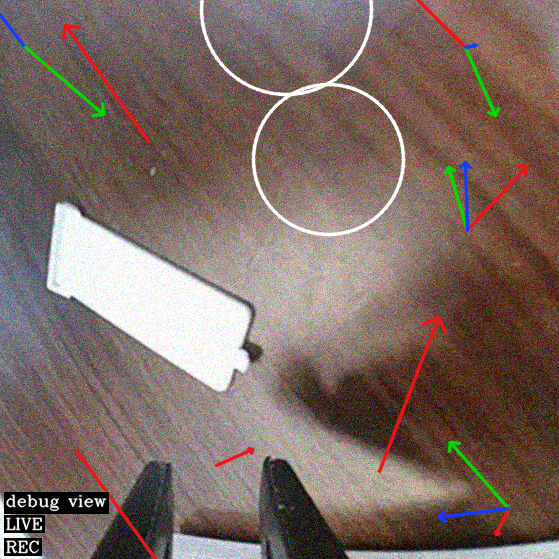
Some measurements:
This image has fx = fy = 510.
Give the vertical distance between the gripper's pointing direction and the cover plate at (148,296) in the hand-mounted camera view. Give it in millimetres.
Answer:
17 mm up
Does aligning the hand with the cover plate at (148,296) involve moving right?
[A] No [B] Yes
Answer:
A
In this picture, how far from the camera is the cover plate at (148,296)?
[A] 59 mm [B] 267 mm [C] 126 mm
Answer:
C
